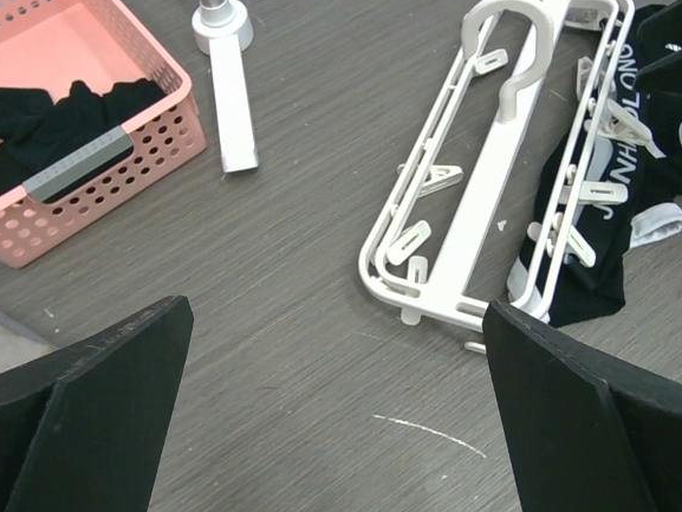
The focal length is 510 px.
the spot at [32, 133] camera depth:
0.433 m.
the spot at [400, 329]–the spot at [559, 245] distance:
0.126 m.
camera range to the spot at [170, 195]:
0.442 m.
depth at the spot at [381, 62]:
0.497 m.
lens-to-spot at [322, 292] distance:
0.396 m.
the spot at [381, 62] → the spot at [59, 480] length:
0.480 m.
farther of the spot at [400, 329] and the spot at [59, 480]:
The spot at [400, 329].
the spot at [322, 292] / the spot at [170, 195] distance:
0.162 m.
